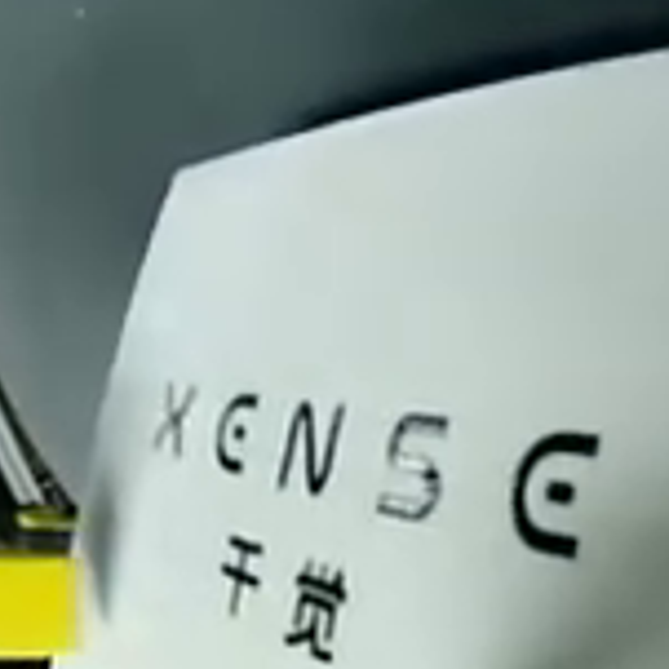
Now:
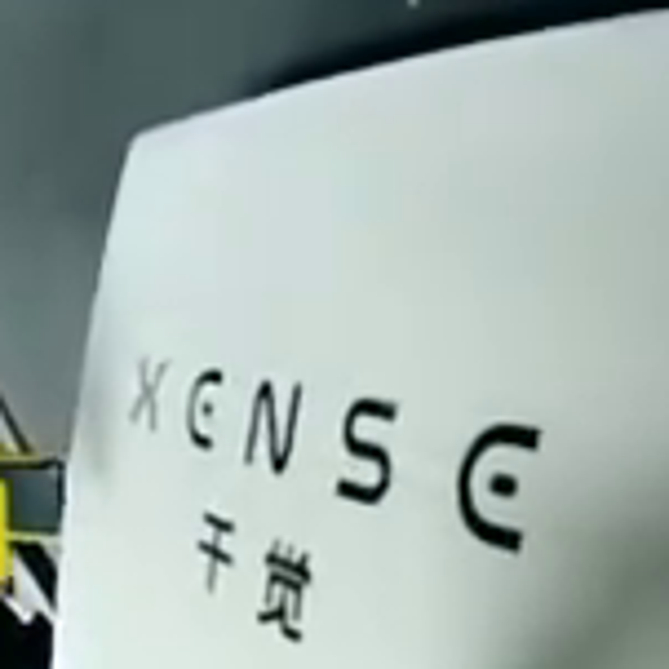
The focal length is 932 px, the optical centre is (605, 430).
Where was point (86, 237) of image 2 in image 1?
[111, 259]
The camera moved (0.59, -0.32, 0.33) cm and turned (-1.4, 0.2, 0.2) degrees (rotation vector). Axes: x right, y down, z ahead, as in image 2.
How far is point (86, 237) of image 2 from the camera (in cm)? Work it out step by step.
In image 1: (111, 259)
Lens distortion: too large to triangulate
Depth by eye ≈ 34.9 cm
